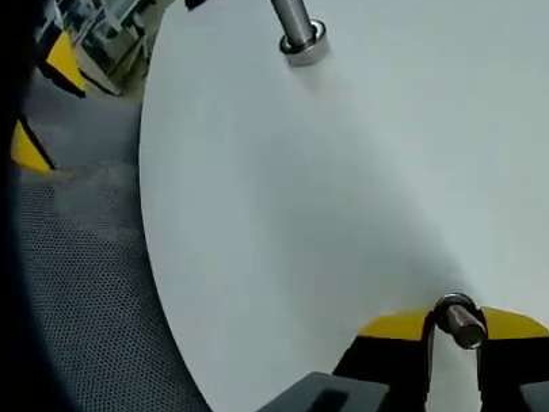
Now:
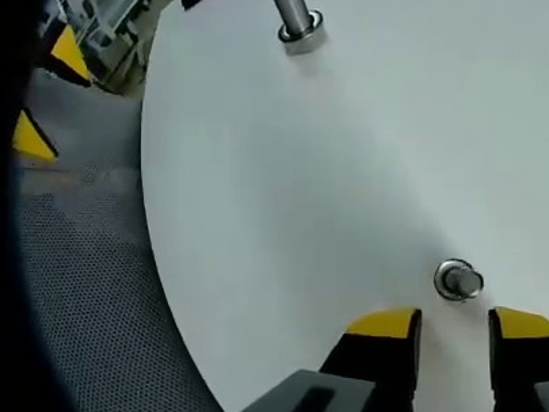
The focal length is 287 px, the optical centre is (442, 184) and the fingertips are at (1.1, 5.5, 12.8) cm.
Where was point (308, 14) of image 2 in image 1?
[310, 24]
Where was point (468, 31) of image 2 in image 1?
[476, 46]
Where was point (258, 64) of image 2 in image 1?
[260, 70]
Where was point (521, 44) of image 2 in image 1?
[528, 59]
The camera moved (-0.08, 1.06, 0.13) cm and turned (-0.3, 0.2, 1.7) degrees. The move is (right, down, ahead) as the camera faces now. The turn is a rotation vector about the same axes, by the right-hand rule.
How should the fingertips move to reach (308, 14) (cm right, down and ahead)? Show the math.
In image 1: (310, 24)
Lens distortion: too large to triangulate
Estimated depth ≈ 16.1 cm
Right of the camera ≈ -9.6 cm
Down from the camera ≈ -12.1 cm
From the fingertips = (right, down, depth) − fingertips = (-9.6, -12.1, 16.1) − (1.1, 5.5, 12.8) = (-10.7, -17.6, 3.3) cm
If I closed now, would that point be between the fingertips? no
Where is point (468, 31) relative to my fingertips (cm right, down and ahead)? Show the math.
In image 1: (476, 46)
Lens distortion: too large to triangulate
Estimated depth ≈ 19.1 cm
Right of the camera ≈ 1.9 cm
Down from the camera ≈ -11.4 cm
From the fingertips = (right, down, depth) − fingertips = (1.9, -11.4, 19.1) − (1.1, 5.5, 12.8) = (0.8, -16.9, 6.3) cm
If I closed now, would that point be between the fingertips? no
